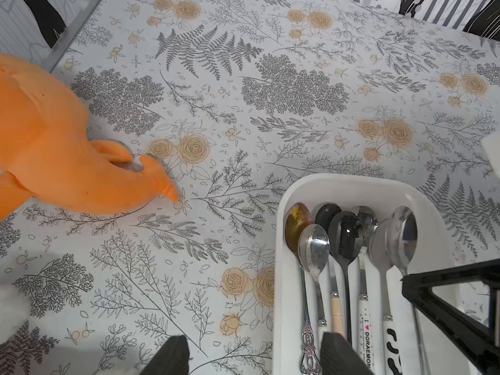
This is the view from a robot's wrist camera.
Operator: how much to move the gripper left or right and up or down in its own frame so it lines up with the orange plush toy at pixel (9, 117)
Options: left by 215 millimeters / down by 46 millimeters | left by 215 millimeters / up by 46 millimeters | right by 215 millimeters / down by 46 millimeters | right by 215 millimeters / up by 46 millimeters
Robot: left by 215 millimeters / up by 46 millimeters
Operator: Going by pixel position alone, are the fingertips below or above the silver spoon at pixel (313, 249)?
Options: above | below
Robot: below
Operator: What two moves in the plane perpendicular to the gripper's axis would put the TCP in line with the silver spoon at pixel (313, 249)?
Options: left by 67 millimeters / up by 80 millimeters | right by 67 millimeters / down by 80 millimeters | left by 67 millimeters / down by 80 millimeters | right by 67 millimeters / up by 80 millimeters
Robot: right by 67 millimeters / down by 80 millimeters
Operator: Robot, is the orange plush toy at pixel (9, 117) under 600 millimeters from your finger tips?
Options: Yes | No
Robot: Yes
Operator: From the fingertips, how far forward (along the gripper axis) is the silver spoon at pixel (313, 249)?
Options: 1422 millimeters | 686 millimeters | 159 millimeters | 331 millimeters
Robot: 159 millimeters
